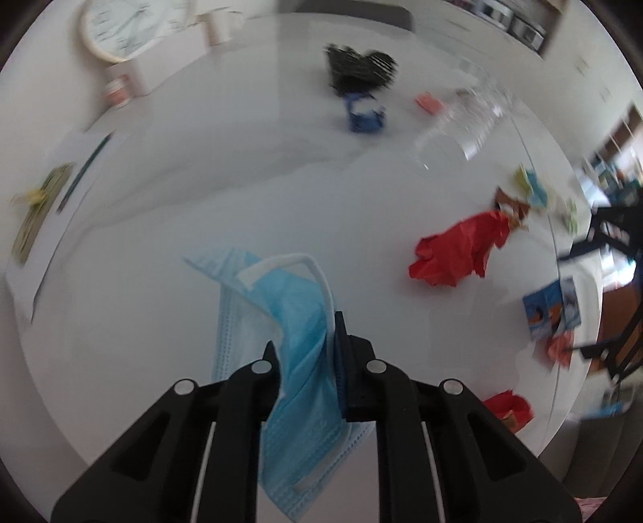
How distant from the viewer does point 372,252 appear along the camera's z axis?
19.6 centimetres

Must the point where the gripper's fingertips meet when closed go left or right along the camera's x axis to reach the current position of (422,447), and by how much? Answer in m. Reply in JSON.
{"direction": "right", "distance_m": 0.026}

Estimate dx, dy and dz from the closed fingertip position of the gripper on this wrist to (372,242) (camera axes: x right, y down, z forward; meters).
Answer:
(0.046, -0.051, 0.068)

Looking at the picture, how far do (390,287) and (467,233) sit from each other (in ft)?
0.238

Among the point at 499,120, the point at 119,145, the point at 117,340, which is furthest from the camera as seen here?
the point at 499,120

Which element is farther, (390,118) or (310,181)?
(390,118)

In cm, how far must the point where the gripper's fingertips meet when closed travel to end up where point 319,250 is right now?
7.6

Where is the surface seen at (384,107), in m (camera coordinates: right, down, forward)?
(0.093, -0.211, 0.283)

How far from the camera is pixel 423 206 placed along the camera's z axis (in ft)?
0.716

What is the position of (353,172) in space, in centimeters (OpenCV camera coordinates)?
(3.5, -8.7, 22.7)

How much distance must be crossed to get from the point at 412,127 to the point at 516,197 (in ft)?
0.559

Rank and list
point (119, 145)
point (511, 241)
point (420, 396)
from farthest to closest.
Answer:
1. point (119, 145)
2. point (511, 241)
3. point (420, 396)

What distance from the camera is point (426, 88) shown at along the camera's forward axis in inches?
13.03

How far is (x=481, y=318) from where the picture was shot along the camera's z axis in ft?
0.588

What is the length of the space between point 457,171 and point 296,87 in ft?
0.805

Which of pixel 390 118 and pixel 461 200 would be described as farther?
pixel 390 118

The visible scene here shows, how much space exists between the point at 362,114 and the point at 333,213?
5.09 inches

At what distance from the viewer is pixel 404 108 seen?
11.31 inches

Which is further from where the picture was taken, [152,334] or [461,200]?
[461,200]

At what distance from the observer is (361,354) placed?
89 mm

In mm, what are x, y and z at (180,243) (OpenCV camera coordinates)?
(-116, -15, 187)

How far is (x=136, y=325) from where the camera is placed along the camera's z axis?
0.515 feet

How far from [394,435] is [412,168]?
0.251m

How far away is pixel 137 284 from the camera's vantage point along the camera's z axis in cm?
17.0

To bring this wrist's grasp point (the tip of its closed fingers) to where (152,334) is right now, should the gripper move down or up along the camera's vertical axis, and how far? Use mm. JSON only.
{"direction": "down", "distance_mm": 22}

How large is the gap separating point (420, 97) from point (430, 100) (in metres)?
0.016

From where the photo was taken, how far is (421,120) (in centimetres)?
28.0
